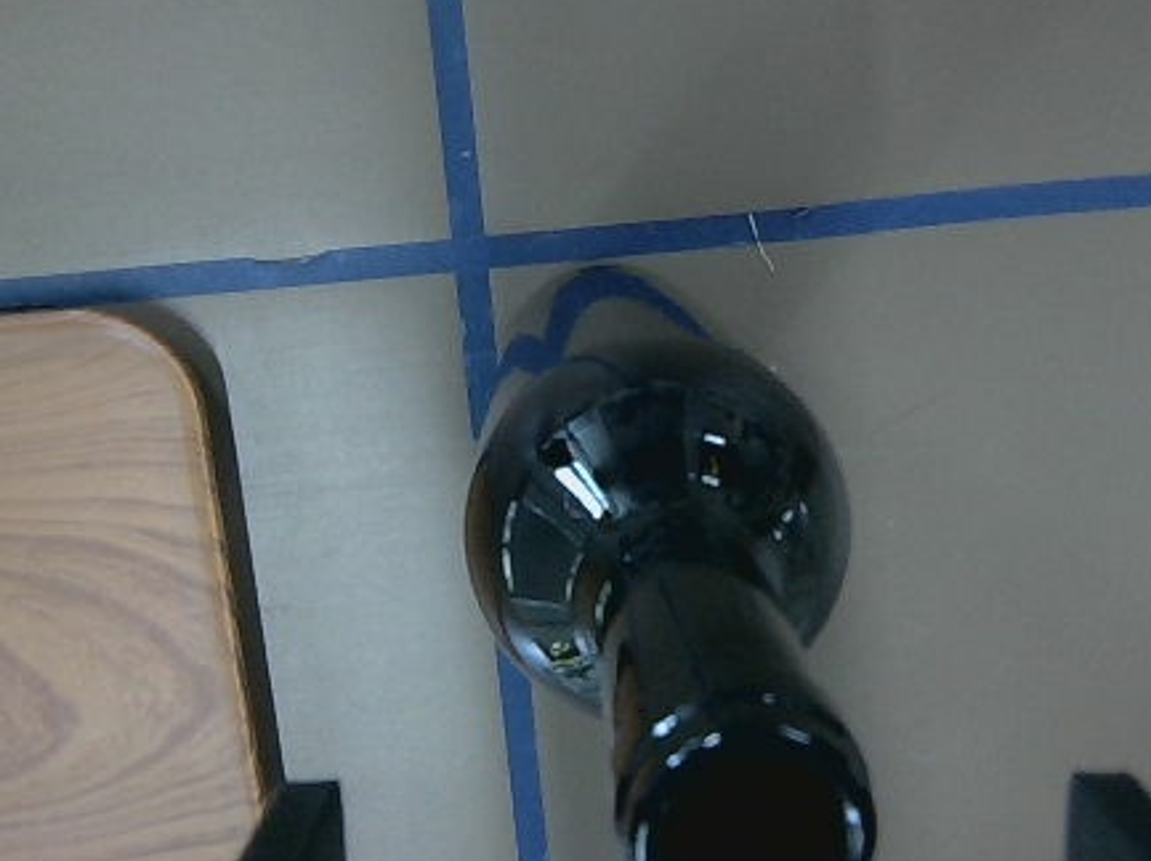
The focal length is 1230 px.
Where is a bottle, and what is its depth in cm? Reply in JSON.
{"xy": [657, 511], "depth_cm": 20.1}
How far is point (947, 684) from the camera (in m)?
0.404
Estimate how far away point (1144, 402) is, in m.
0.388
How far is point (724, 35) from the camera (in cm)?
35.8
